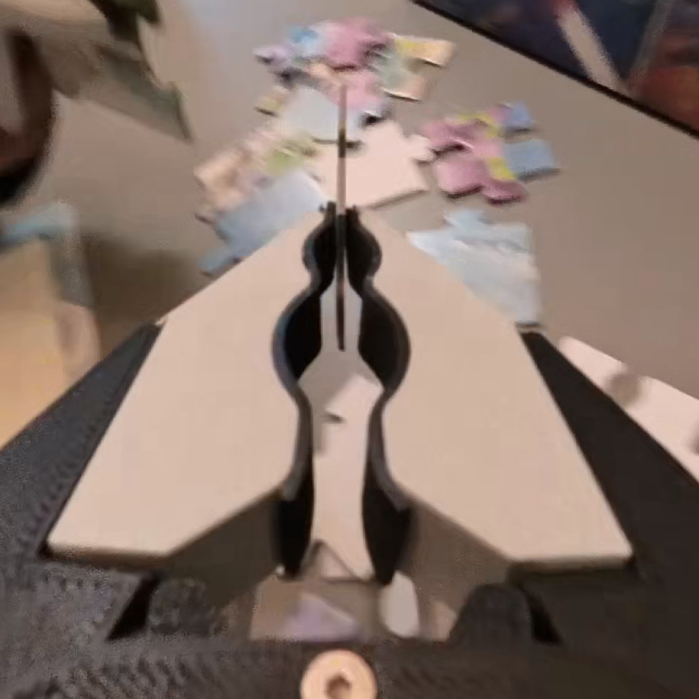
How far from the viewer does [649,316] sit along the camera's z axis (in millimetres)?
206

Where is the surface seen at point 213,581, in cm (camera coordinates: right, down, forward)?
(-1.5, 2.4, 7.1)

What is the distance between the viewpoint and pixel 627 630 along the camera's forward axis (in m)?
0.06

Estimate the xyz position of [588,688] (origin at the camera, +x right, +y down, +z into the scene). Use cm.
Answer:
(1.9, 2.7, 5.5)

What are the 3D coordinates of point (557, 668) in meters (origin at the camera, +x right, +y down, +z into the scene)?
(0.017, 0.026, 0.056)

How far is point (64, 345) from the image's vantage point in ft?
0.83

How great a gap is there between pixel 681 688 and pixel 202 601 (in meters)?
0.04

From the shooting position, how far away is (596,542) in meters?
0.07

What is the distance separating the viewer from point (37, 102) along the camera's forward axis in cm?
22.1

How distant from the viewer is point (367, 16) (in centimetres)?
32.5

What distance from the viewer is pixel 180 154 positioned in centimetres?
30.0

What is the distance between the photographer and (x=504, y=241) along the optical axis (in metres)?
0.23

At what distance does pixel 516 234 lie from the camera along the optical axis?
232 millimetres
